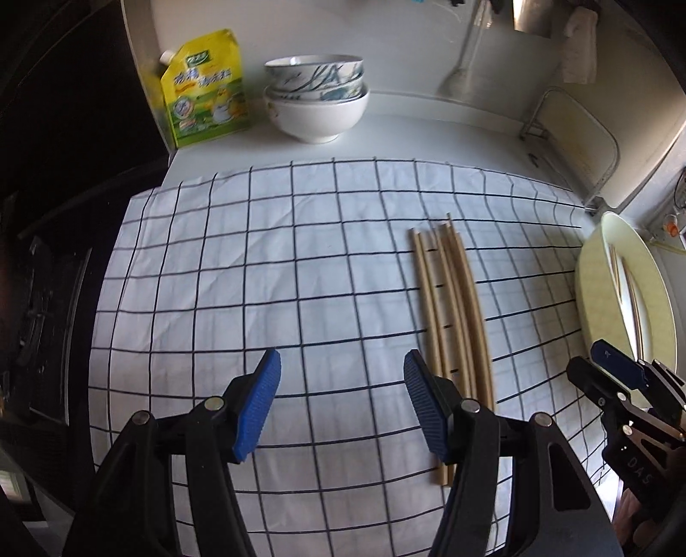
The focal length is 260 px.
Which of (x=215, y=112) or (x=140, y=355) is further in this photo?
(x=215, y=112)

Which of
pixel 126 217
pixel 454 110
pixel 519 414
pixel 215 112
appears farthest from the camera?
pixel 454 110

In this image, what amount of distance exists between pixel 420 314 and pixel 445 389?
0.137 meters

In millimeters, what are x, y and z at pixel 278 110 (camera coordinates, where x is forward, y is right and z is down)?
(246, -73, -203)

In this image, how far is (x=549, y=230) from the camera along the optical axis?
28.2 cm

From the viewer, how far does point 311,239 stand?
0.800ft

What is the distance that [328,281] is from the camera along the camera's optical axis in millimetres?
226

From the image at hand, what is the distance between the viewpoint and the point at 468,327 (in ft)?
0.690

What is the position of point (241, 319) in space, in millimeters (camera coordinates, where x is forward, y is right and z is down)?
(207, -84, 27)

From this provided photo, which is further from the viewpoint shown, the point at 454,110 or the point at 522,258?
the point at 454,110

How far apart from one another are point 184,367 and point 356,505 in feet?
0.577

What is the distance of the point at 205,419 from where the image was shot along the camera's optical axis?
0.212 feet

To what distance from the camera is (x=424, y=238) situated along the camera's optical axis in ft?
0.831

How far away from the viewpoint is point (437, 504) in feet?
0.477

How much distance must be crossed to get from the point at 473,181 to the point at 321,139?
0.666ft

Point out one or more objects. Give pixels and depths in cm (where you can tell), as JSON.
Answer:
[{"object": "white checked cloth", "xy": [257, 278], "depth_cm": 22.3}, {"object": "yellow pouch", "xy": [206, 85], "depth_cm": 25.6}, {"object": "metal rack", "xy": [575, 141]}, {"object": "dark stove", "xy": [43, 300]}, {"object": "cream round basin", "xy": [600, 300]}]

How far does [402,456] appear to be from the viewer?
165 mm

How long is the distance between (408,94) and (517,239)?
294 millimetres
